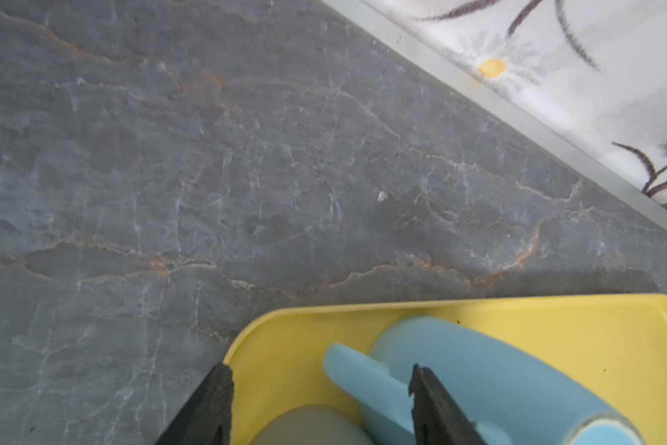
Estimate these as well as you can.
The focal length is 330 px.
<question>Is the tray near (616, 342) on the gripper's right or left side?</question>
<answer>right</answer>
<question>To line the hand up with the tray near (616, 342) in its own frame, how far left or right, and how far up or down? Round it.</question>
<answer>23 centimeters to the right and 13 centimeters down</answer>
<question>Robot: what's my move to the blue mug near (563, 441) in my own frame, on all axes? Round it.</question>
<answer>8 centimeters to the right, 3 centimeters down and 0 centimeters back</answer>
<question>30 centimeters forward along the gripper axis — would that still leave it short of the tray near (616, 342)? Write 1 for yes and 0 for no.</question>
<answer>0</answer>
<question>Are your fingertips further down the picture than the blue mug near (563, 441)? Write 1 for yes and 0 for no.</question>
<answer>0</answer>
